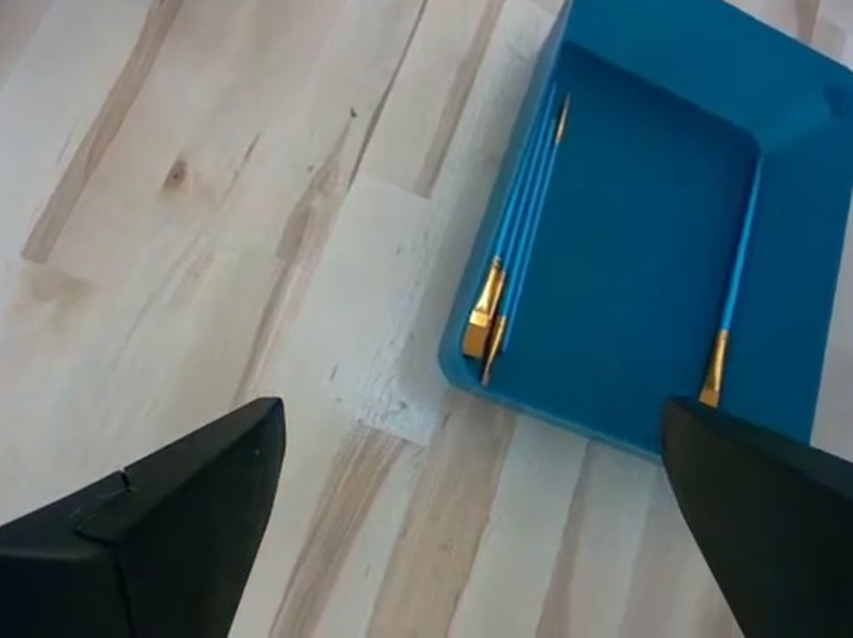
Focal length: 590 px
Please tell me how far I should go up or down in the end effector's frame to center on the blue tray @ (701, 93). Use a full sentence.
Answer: In the end effector's frame, the vertical correction needed to align with the blue tray @ (701, 93) is 2.4 in up.
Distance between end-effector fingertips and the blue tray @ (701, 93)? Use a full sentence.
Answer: From the fingertips, the distance to the blue tray @ (701, 93) comes to 14.2 in.
